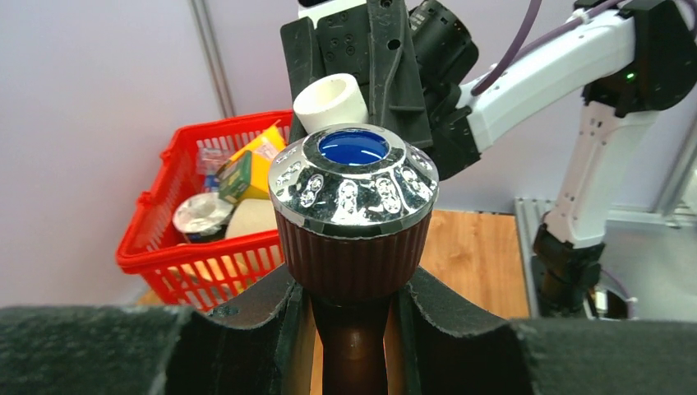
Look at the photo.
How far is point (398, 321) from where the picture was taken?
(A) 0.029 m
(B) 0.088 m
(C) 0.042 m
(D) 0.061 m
(B)
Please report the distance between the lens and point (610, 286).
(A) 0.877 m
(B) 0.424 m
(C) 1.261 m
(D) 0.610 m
(D)
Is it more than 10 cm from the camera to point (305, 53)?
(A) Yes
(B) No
(A)
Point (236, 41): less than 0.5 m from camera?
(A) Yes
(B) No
(B)
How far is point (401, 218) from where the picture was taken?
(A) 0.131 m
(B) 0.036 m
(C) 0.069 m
(C)
